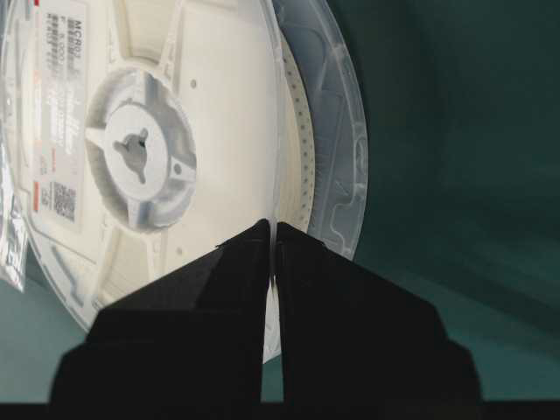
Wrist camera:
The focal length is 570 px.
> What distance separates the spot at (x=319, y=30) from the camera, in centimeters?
About 16.6 centimeters.
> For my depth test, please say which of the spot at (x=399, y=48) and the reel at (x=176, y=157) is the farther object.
The reel at (x=176, y=157).
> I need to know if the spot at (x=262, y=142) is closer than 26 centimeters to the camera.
Yes.
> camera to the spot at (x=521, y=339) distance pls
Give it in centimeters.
About 13.6 centimeters.
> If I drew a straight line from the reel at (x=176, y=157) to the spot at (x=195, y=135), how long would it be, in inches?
About 0.4 inches.
